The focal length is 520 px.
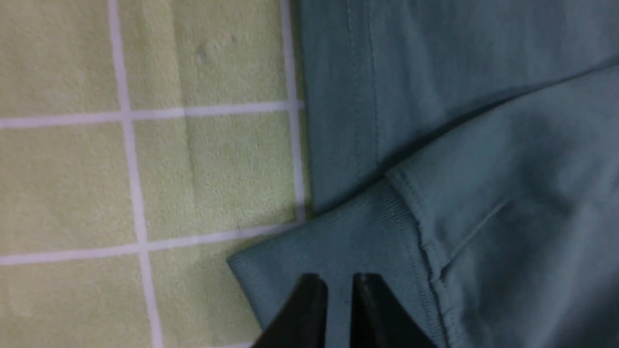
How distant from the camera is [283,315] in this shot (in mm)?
94

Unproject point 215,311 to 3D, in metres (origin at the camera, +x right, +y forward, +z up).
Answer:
(-0.030, 0.166, -0.043)

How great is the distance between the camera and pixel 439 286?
0.579 ft

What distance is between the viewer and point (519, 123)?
0.551 ft

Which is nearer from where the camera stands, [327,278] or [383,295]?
[383,295]

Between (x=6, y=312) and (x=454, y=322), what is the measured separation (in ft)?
0.46

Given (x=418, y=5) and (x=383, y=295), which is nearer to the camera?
(x=383, y=295)

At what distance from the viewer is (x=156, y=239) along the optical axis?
0.16 meters

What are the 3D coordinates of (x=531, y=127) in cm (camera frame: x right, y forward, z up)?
(7.3, 16.9, 1.5)

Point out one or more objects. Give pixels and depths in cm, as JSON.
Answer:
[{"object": "cuff", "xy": [339, 238], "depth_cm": 16.7}]

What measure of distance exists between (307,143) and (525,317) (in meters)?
0.10

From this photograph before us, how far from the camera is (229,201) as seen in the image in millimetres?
161

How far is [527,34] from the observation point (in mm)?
166

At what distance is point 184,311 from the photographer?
165 mm

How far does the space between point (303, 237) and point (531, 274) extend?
3.30 inches

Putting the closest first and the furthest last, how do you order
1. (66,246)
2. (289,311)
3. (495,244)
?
(289,311) → (66,246) → (495,244)

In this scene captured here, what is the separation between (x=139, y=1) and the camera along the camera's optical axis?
0.488 ft

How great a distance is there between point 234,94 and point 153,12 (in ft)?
0.10
